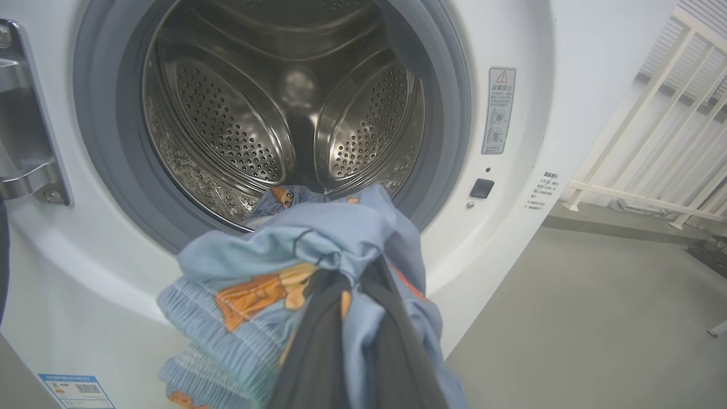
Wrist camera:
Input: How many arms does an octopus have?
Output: Eight arms
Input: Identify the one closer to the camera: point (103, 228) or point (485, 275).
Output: point (103, 228)
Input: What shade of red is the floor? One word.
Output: Grey
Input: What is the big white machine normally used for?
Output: Washing clothes
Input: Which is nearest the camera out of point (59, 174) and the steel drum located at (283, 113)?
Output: point (59, 174)
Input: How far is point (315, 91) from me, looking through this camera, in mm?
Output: 536 millimetres
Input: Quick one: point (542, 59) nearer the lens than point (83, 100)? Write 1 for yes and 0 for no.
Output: 0
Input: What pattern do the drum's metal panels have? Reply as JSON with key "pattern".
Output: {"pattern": "small round holes"}
